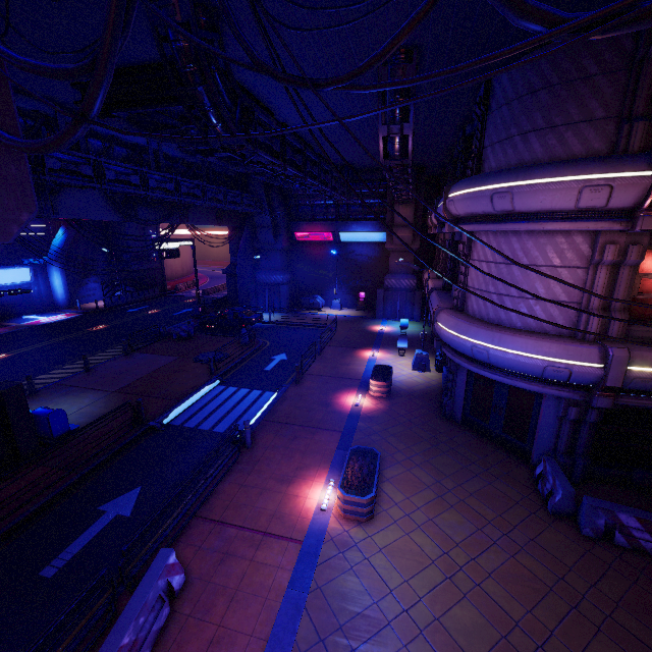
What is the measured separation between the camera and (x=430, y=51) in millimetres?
9445

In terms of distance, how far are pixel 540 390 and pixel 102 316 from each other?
119 ft

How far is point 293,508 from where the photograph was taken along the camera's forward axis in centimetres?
935

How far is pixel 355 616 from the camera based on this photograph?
22.0ft

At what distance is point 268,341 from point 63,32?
60.6ft

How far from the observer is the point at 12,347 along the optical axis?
2311cm

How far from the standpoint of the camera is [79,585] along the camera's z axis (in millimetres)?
7496

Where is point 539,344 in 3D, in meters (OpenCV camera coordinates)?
(6.09, 0.54, 9.30)

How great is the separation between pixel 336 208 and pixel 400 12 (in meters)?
24.0

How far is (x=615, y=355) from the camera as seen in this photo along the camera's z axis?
8.41 meters

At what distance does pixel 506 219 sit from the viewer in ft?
31.7

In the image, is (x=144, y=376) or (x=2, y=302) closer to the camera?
(x=144, y=376)

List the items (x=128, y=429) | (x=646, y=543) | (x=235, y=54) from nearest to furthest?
(x=646, y=543) → (x=235, y=54) → (x=128, y=429)

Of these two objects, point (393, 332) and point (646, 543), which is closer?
point (646, 543)

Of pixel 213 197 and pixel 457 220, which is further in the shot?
pixel 213 197

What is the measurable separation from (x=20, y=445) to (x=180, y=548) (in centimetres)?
763

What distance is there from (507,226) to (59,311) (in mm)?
41067

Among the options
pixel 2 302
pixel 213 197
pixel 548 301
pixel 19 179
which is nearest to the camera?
pixel 548 301

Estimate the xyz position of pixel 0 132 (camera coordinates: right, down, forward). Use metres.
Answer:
(-4.94, -2.93, 4.95)

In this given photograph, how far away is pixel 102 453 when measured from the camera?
11.7 m

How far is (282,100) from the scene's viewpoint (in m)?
12.9

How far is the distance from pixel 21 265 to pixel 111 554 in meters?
36.0

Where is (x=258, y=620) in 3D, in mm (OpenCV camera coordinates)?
(-1380, 6008, 6641)
